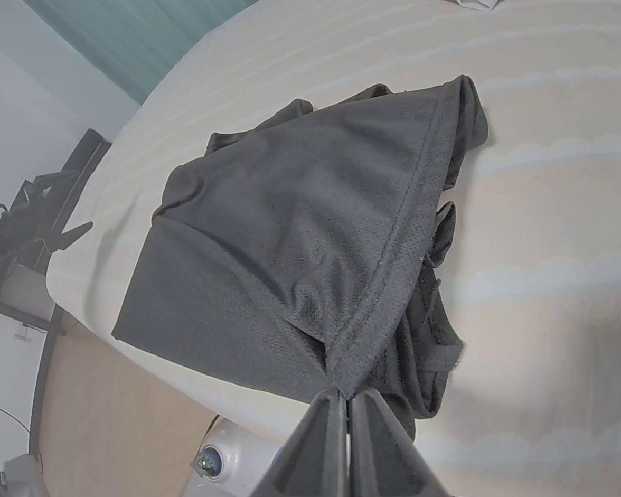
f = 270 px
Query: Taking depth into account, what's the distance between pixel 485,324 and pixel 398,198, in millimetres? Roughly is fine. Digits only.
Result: 72
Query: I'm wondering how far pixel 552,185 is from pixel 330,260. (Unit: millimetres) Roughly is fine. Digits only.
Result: 128
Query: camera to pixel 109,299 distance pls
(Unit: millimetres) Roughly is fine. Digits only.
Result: 338
